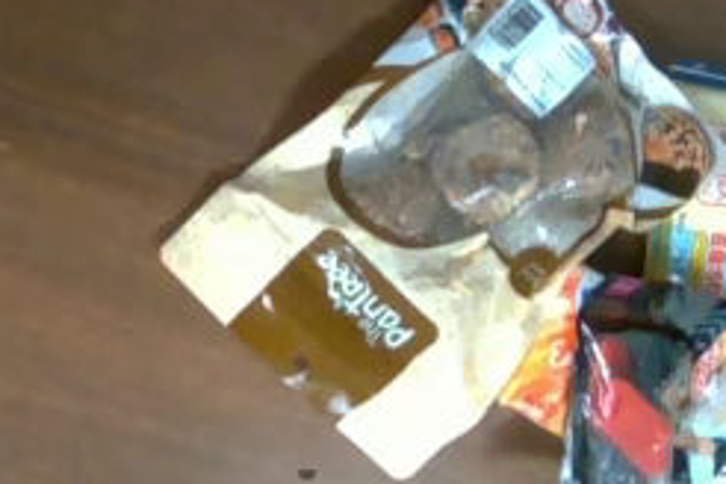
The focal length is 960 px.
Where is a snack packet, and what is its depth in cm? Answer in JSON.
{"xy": [376, 255], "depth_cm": 41.8}
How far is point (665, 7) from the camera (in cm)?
47.2
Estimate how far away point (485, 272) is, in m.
0.430
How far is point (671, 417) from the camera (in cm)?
43.8
